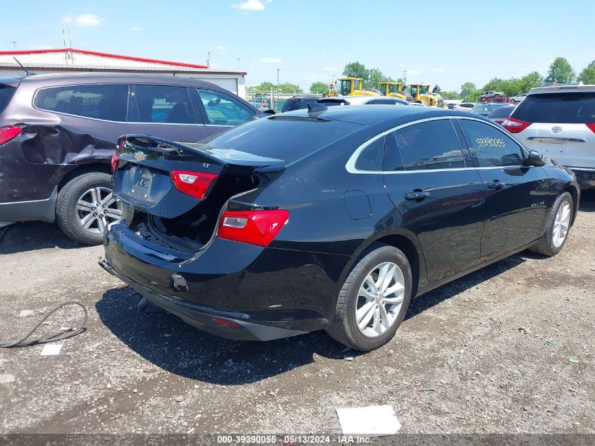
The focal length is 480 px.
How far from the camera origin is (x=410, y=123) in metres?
3.75

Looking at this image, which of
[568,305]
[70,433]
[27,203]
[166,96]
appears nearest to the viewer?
[70,433]

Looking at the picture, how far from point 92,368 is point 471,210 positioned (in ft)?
10.2

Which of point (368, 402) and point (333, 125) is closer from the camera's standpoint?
point (368, 402)

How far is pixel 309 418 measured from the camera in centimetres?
275

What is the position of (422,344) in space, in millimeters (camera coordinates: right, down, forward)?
(932, 908, 3593)

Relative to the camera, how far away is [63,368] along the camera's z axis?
318 centimetres

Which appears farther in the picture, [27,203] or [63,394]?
[27,203]

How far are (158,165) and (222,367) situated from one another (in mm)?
1404

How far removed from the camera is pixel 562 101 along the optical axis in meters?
7.44

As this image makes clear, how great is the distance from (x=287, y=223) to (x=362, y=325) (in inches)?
38.4

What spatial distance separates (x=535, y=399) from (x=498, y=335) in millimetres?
826

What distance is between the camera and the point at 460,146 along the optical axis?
13.5 ft

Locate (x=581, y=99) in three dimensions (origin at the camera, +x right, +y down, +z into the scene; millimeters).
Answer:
(4275, -1854, 7251)

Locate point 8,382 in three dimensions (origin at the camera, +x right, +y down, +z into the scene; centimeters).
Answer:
(-181, 100, 302)

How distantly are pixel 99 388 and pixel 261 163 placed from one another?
1.72 m

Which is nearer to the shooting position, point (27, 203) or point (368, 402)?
point (368, 402)

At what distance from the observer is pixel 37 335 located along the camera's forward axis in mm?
3601

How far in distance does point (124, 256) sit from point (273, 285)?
1174mm

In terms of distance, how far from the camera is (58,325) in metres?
3.76

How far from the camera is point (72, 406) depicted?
281 centimetres

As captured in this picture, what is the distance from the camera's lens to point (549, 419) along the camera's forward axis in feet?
9.11

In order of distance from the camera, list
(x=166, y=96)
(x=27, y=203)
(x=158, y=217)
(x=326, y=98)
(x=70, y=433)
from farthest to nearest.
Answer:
(x=326, y=98)
(x=166, y=96)
(x=27, y=203)
(x=158, y=217)
(x=70, y=433)
